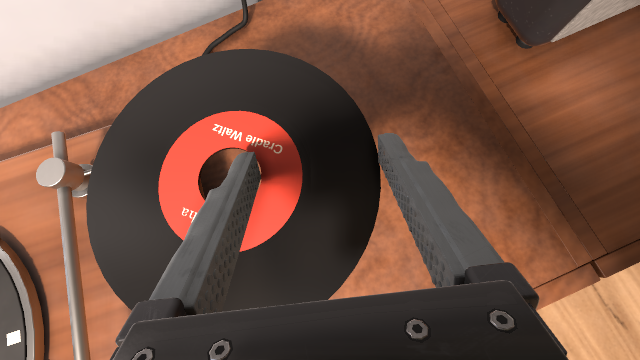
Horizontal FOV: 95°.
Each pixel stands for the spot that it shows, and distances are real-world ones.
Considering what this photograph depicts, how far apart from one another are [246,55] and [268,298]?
0.150 meters

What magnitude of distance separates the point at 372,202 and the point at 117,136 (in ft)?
0.533

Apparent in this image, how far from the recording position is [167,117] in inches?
7.29

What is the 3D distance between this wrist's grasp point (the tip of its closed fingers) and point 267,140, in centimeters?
3.3

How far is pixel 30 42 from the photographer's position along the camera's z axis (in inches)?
12.62

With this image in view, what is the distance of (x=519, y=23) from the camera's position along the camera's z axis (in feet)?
0.999

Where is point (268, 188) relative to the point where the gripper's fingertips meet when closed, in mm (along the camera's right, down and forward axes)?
(-28, 18, 1)

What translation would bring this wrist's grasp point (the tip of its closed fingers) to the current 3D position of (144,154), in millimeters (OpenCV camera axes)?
(-106, -2, 13)

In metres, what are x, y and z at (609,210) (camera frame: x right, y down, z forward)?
(0.281, 0.030, 0.286)

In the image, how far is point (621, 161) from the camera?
296 mm

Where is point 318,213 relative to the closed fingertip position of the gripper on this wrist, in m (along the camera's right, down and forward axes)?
(0.001, 0.032, -0.004)

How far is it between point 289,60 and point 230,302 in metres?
0.148

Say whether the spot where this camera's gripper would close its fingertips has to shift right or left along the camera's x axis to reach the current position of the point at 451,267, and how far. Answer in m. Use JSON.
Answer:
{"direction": "right", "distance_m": 0.036}

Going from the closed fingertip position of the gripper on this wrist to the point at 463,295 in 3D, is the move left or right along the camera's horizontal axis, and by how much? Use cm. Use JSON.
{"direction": "right", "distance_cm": 3.0}

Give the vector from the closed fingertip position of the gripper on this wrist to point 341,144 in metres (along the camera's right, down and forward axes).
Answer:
(0.014, -0.007, 0.005)

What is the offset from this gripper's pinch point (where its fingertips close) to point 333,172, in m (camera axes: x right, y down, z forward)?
(0.009, 0.009, 0.001)

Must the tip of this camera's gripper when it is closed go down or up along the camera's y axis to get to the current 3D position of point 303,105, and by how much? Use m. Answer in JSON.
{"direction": "up", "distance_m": 0.032}

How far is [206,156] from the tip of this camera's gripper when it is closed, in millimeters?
67

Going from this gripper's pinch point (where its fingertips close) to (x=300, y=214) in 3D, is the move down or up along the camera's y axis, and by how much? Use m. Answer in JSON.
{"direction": "down", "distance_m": 0.033}

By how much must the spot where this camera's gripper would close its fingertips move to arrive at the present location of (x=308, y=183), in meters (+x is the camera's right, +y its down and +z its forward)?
(-0.005, 0.015, 0.001)
